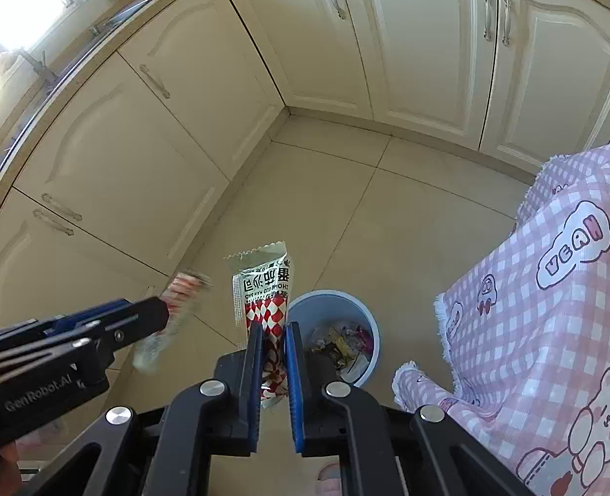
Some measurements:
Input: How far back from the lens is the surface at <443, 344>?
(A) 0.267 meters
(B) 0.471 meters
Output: (B)
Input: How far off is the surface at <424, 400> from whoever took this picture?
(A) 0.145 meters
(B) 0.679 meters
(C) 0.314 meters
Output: (C)
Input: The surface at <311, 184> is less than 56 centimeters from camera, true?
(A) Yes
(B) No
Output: (B)
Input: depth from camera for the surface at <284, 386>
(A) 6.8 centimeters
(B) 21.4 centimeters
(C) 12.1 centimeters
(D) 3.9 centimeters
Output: (C)
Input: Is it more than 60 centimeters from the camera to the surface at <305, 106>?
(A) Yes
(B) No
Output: (A)
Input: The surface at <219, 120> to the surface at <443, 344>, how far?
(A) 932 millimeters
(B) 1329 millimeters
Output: (A)
